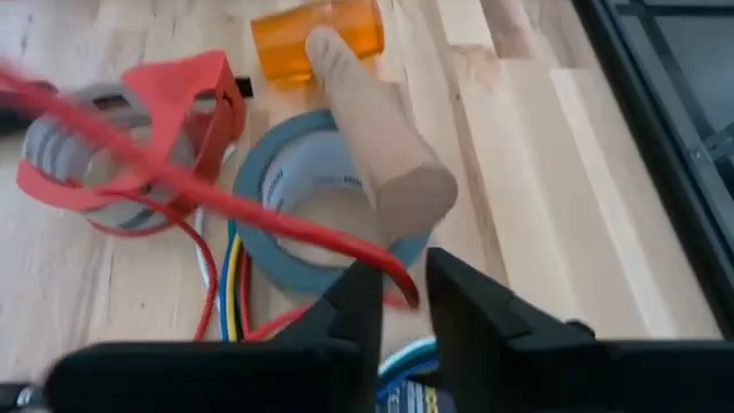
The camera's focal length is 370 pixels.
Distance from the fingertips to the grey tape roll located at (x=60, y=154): 230 millimeters.
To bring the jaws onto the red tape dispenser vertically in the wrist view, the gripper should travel 34 millimeters up.
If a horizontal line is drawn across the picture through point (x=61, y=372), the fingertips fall above it.
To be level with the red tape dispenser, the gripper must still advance 132 millimeters.
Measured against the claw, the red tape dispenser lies left.
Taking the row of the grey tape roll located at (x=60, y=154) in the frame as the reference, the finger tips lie below it.
